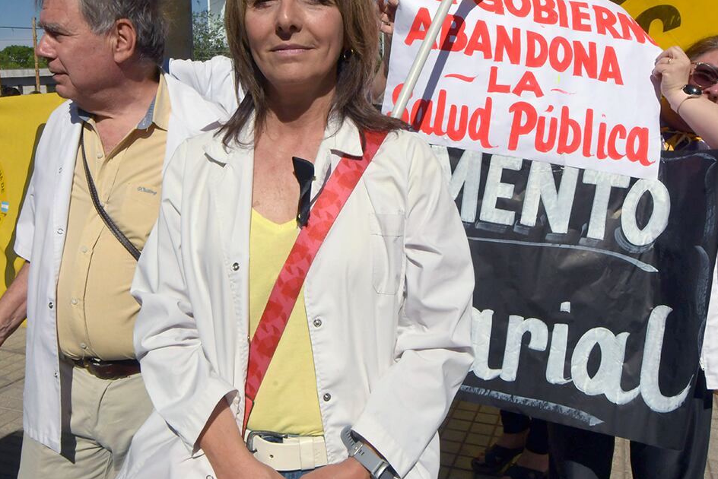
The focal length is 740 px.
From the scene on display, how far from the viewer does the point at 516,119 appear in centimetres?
255

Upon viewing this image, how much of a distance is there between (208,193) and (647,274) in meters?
1.53

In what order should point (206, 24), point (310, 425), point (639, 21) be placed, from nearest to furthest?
point (310, 425)
point (639, 21)
point (206, 24)

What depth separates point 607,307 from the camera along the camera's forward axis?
2.47 metres

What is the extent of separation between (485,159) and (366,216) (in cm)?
118

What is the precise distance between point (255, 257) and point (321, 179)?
8.4 inches

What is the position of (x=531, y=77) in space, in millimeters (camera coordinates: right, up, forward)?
(597, 561, 2546)

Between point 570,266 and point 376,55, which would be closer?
point 376,55

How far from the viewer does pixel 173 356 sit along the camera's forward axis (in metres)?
1.55

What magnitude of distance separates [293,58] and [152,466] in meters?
0.92

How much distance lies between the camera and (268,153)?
166 cm

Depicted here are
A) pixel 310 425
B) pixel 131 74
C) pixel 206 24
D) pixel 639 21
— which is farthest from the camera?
pixel 206 24

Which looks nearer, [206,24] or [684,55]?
[684,55]

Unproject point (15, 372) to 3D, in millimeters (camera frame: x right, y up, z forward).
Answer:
(-2475, -955, 5307)

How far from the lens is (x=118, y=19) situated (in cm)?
220

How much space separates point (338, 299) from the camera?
1490 millimetres

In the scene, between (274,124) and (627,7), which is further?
(627,7)

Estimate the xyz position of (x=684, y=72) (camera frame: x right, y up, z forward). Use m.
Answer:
(1.04, 0.54, 2.37)

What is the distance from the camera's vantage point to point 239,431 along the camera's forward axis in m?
1.53

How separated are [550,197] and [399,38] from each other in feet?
2.53

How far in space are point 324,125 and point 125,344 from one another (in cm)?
94

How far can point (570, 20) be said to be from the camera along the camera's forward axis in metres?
2.56

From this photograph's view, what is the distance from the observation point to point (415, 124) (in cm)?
262
